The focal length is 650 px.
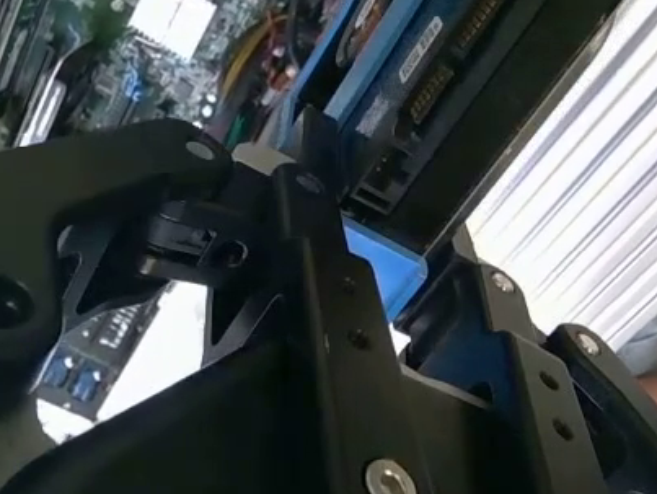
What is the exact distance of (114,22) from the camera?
1.361ft

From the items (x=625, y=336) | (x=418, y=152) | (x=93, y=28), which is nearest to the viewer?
(x=418, y=152)

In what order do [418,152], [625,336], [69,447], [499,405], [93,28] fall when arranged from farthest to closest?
[625,336] → [93,28] → [418,152] → [499,405] → [69,447]

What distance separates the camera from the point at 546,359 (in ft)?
0.32

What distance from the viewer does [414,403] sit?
8.7 centimetres

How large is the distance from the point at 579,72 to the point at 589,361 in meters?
0.05

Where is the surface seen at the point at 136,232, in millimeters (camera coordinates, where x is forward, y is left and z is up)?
(100, 29, 2)

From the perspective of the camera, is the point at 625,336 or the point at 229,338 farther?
the point at 625,336

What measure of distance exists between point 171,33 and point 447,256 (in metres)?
0.34

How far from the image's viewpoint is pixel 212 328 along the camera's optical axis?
0.344 feet

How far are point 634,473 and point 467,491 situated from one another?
0.04 metres

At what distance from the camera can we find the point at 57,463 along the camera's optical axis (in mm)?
62

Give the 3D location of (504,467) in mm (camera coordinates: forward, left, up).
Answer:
(83, -22, -28)

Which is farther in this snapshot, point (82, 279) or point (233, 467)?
point (82, 279)

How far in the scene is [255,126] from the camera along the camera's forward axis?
0.43 meters

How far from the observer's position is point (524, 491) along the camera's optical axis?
0.08 m

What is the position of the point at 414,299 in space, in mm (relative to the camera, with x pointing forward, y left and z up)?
(132, -18, -10)

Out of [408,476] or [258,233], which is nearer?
[408,476]

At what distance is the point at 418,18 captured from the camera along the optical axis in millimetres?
132

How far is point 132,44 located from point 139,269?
1.188 feet

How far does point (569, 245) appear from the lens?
0.50 metres

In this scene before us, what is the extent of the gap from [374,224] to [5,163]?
2.63 inches

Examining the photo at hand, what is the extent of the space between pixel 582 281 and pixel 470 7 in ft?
1.48
